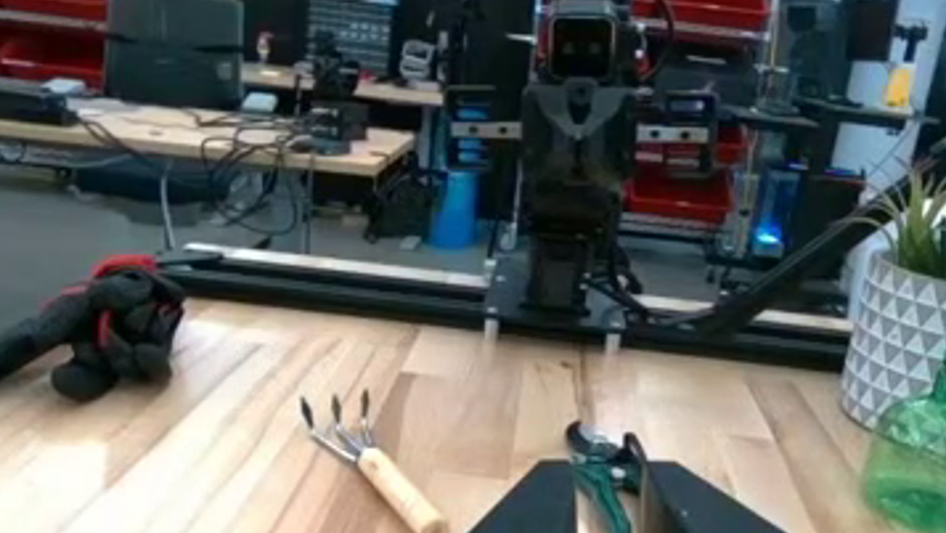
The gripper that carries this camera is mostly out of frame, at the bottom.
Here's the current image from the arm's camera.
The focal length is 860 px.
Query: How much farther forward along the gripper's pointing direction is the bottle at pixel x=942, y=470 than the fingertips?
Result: roughly 342 millimeters
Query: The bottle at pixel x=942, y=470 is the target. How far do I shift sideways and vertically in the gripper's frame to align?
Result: right: 222 millimeters, then down: 172 millimeters
